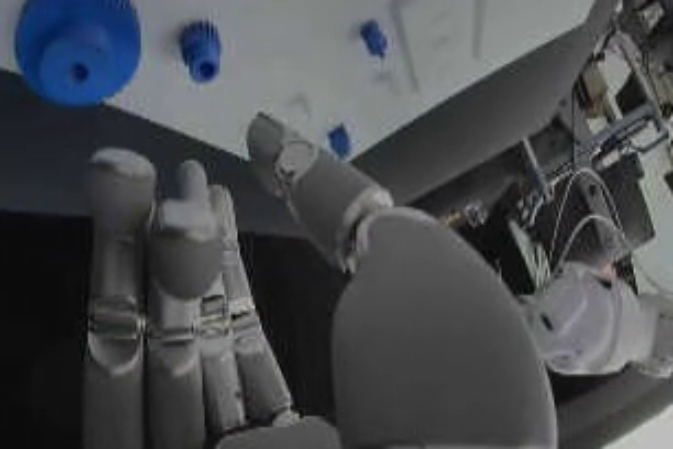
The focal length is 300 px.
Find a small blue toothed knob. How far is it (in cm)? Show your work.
Position in the image: (199, 42)
Opposite edges: (200, 23), (200, 82)
Size in the image = 82 - 23 = 59 px
Real size ~ 2.5 cm
Depth = focal length * real size / size in the image = 300 * 2.5 / 59 = 12.7 cm
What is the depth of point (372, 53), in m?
0.174
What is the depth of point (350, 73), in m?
0.210
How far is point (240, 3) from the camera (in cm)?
12.9
